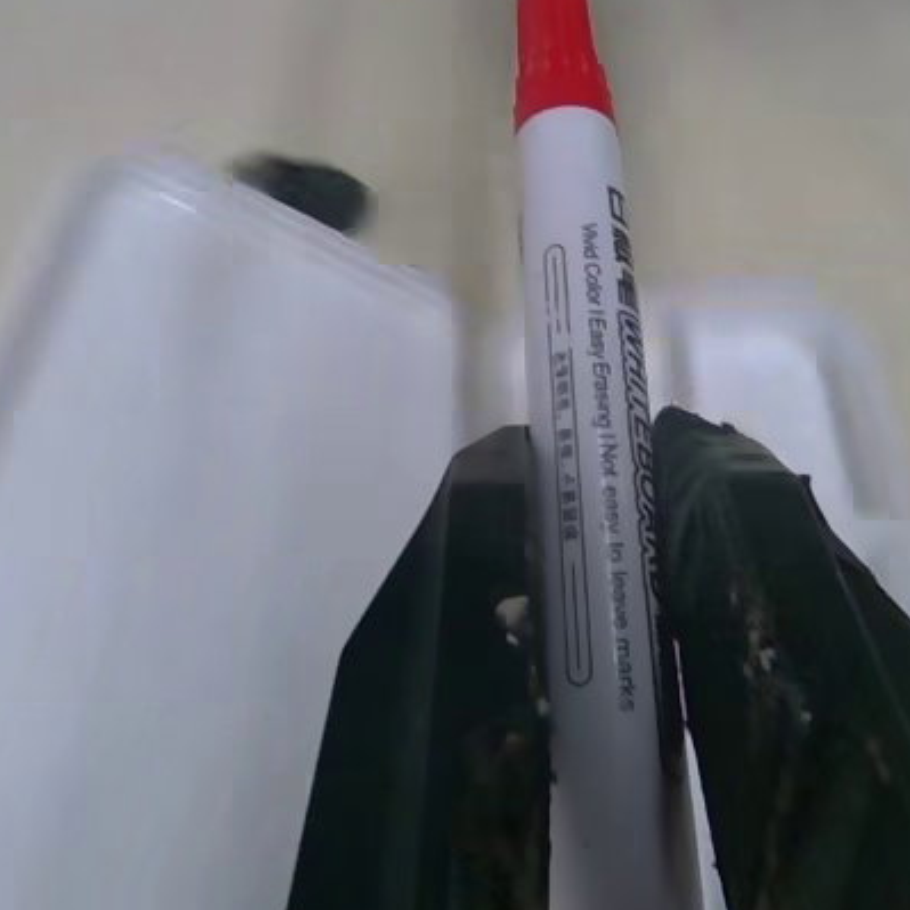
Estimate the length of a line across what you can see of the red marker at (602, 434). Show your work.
Real size ~ 1.1 cm
Endpoints: (532, 438), (648, 433)
Size in pixels = sqrt((648 - 532)**2 + (438 - 433)**2) = 116 px
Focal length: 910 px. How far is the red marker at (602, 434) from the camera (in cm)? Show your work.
Depth = focal length * real size / size in pixels = 910 * 1.1 / 116 = 8.6 cm
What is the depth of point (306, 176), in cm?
25.4
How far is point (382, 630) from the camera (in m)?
0.067
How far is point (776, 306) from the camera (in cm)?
22.3
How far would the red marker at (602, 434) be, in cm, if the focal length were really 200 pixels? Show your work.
Depth = focal length * real size / size in pixels = 200 * 1.1 / 116 = 1.9 cm
